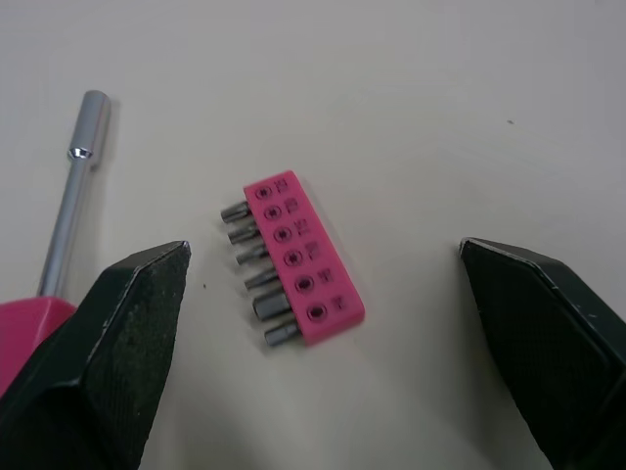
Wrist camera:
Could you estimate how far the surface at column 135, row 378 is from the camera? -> 2.6 inches
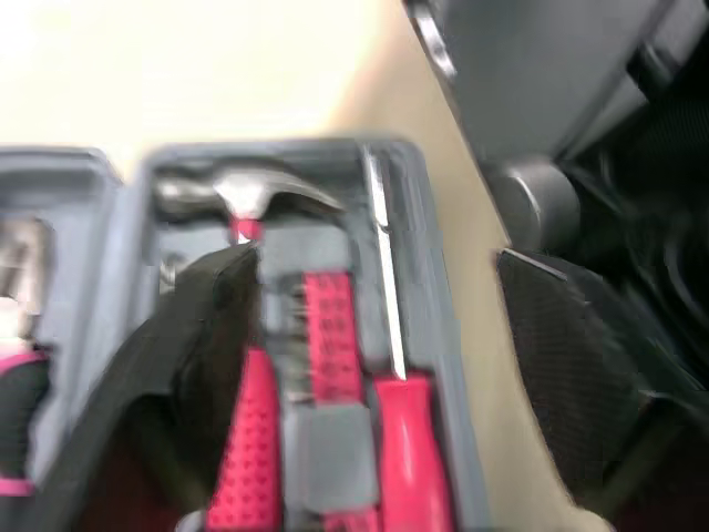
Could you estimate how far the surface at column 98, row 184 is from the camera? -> 7.5 inches
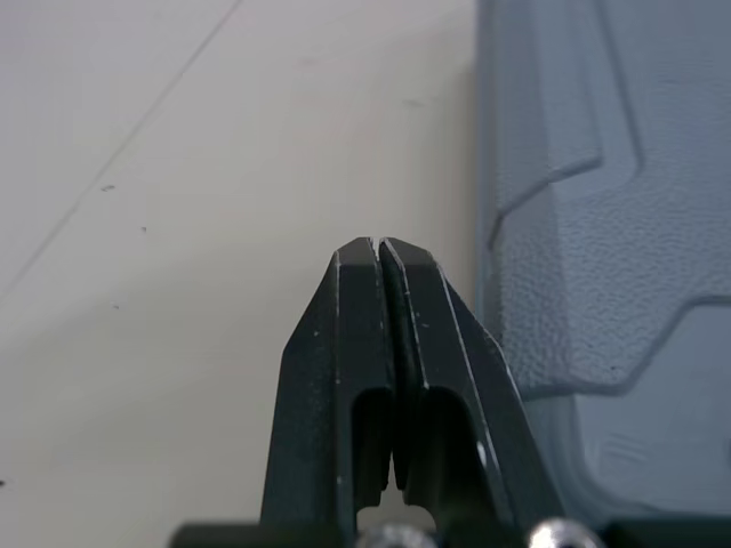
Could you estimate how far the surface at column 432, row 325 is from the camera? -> 2.6 inches
